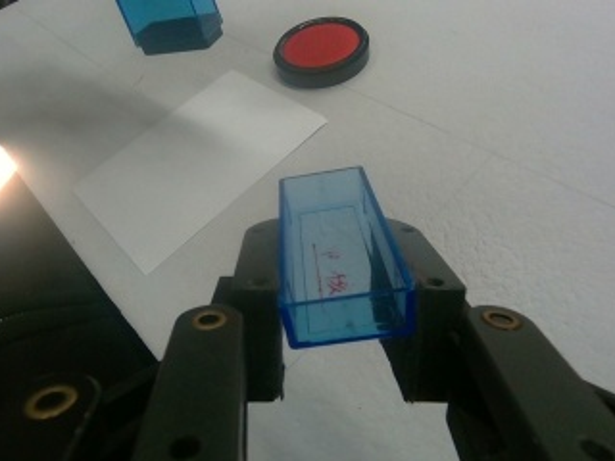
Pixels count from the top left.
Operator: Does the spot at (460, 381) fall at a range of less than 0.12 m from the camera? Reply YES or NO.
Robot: YES
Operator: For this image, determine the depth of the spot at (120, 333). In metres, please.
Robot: 0.207 m
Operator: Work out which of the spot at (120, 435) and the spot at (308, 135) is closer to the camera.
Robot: The spot at (120, 435)
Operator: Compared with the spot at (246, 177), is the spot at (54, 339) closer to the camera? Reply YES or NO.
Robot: YES
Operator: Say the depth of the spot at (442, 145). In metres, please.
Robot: 0.243 m
